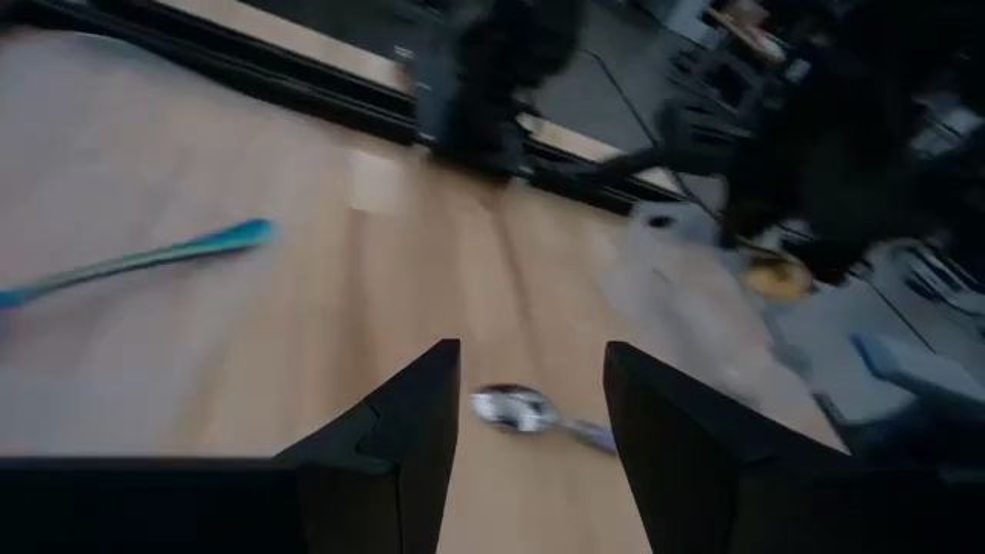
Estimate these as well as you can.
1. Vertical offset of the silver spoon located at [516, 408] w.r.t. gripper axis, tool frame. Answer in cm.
13.1 down
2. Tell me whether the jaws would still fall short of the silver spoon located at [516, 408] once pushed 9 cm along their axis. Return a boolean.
True
